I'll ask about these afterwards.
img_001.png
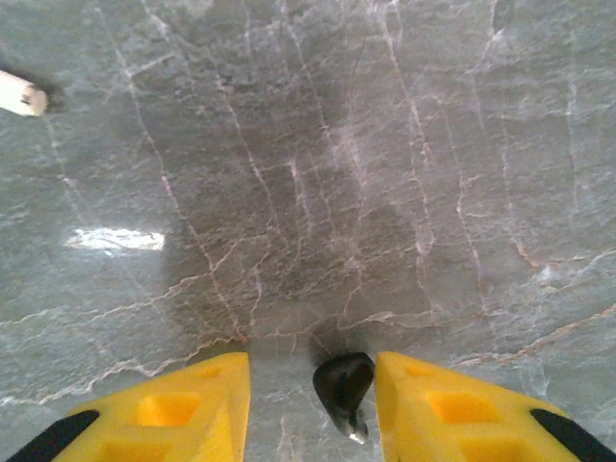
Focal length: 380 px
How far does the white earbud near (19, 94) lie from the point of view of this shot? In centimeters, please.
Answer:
6.7 centimetres
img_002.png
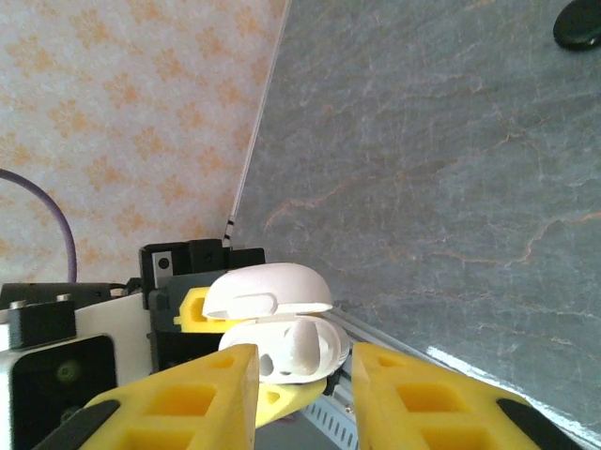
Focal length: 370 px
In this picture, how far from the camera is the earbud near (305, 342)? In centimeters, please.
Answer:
11.9 centimetres
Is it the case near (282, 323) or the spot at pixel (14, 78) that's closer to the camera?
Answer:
the case near (282, 323)
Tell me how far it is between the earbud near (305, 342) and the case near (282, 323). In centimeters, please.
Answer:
1.0 centimetres
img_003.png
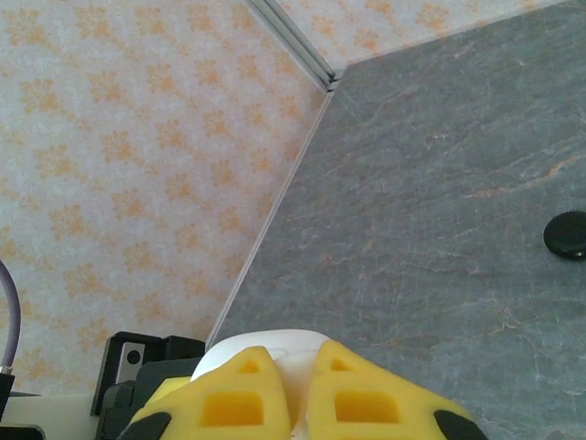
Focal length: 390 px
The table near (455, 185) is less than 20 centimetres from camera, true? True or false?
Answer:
false
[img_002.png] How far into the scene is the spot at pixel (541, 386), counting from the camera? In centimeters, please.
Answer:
31.1 centimetres
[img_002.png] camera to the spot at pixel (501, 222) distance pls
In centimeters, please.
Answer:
35.3 centimetres
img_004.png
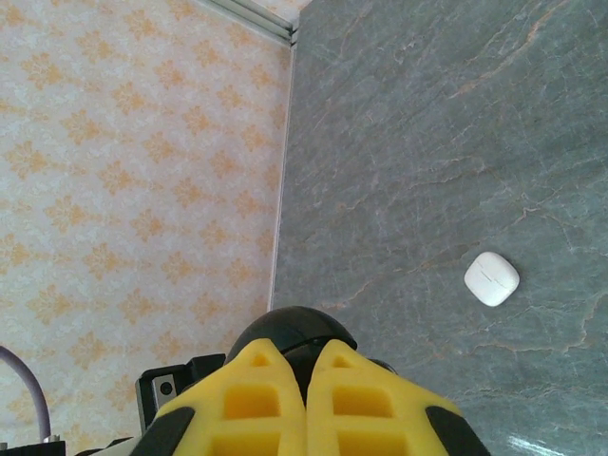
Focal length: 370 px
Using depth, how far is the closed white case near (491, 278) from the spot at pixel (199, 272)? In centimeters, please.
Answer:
52.1 centimetres
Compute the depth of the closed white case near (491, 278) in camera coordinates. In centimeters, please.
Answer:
35.0 centimetres
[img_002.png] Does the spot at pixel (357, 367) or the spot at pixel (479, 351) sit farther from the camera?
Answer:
the spot at pixel (479, 351)
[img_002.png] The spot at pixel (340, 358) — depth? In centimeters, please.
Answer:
12.5 centimetres
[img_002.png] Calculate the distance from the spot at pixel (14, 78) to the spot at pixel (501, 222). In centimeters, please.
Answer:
65.4 centimetres
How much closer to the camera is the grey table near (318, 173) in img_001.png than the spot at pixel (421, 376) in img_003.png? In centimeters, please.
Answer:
32.7 centimetres
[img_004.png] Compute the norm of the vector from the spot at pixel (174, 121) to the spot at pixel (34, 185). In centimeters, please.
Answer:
25.2 centimetres
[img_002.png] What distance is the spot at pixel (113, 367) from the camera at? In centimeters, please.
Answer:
15.9 centimetres
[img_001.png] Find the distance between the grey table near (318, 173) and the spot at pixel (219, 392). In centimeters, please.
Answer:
4.7 centimetres
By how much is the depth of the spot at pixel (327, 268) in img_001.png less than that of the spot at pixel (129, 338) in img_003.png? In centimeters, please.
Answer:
8.4 centimetres
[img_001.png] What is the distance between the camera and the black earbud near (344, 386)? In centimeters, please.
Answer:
9.5 centimetres
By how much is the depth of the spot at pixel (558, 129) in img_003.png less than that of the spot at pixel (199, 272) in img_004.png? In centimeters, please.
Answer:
26.6 centimetres
